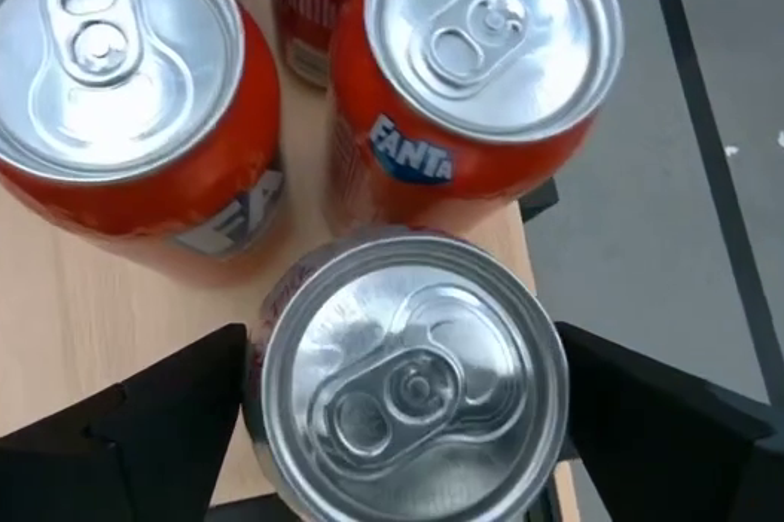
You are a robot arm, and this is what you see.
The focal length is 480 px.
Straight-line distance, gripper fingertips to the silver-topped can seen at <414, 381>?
Something like 2.6 centimetres.
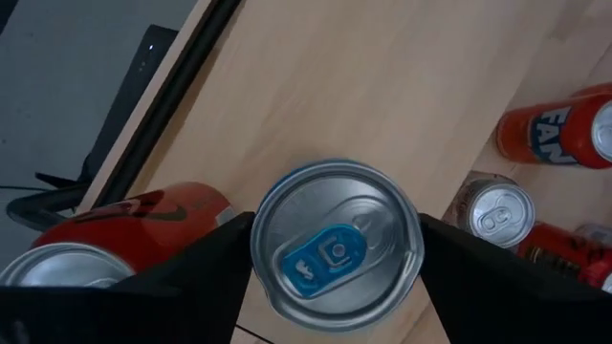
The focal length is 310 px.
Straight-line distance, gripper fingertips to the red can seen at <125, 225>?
Something like 7.8 centimetres.
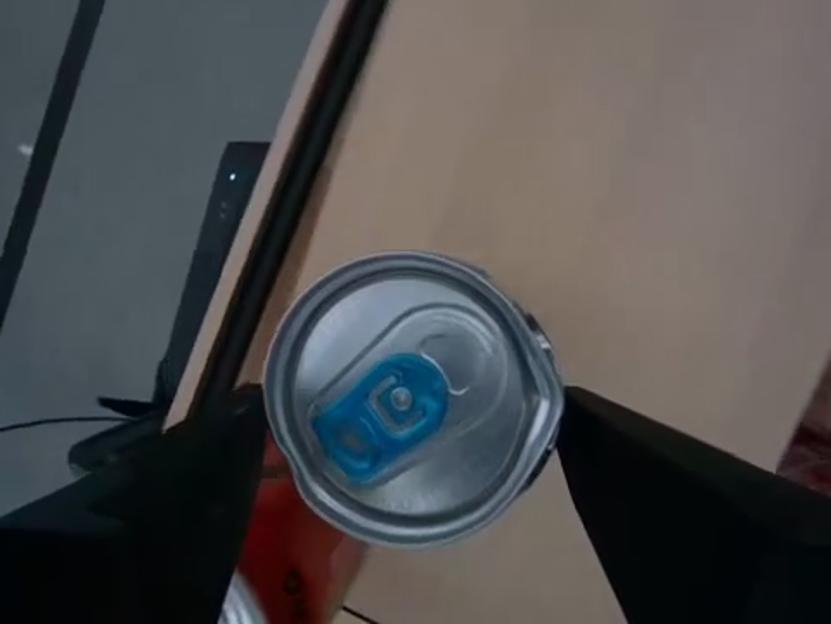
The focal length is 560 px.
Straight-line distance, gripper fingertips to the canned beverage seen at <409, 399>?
Something like 0.9 centimetres.
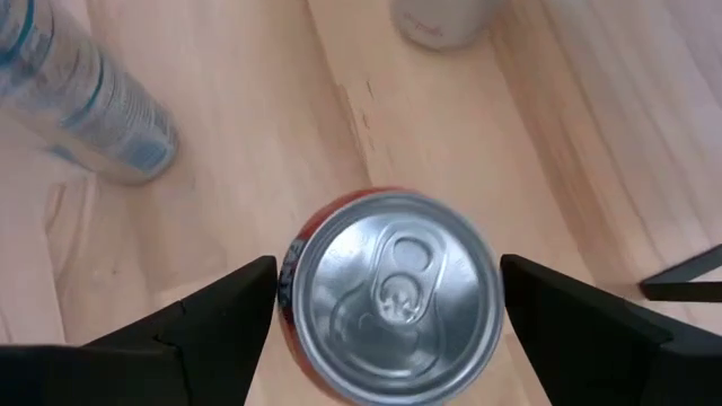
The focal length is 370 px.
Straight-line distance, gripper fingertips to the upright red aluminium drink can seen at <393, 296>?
Something like 2.0 centimetres.
